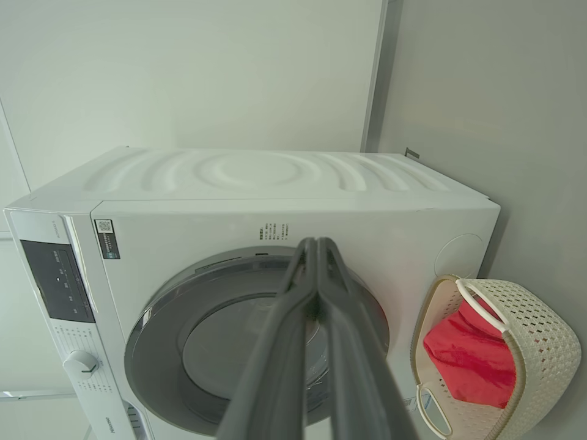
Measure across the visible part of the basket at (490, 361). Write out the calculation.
Actual size ≈ 28.4 cm
Opposite edges: (411, 353), (575, 370)
Size in pixels = √((575 − 411)² + (370 − 353)²) = 165 px
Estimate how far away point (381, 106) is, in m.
1.054
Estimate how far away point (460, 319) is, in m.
0.539
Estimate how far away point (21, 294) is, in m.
1.119
